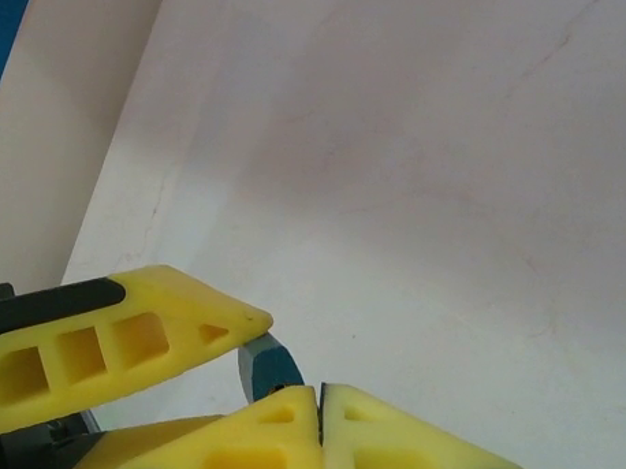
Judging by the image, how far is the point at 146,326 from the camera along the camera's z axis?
12.1cm

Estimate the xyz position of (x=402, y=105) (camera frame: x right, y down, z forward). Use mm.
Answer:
(49, -70, 292)

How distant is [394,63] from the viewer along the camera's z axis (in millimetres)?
306

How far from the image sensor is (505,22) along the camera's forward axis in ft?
0.831

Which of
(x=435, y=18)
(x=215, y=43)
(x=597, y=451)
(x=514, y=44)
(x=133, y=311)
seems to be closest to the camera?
(x=133, y=311)

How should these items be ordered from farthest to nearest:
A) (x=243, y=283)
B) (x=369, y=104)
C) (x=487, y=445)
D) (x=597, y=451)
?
(x=243, y=283)
(x=369, y=104)
(x=487, y=445)
(x=597, y=451)

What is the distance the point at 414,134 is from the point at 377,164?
0.027 m

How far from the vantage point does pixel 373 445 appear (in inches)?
2.82

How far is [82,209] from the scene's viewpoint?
2.303ft

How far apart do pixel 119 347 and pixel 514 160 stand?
18.3cm

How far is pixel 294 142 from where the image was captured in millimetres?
361

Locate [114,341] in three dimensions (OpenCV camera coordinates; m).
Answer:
(-0.042, 0.023, 0.114)

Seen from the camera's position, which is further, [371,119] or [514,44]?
[371,119]

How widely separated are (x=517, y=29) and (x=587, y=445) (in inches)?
7.08

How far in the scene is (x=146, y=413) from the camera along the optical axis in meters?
0.418

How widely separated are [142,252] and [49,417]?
0.408 m

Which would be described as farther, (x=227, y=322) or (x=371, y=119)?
(x=371, y=119)

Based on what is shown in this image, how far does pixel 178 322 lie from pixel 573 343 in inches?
5.78

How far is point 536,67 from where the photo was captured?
9.24 inches

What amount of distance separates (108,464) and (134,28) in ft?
2.164

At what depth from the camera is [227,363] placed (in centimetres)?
35.3

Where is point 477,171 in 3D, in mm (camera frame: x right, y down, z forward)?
(75, -29, 244)

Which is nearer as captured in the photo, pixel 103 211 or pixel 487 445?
pixel 487 445
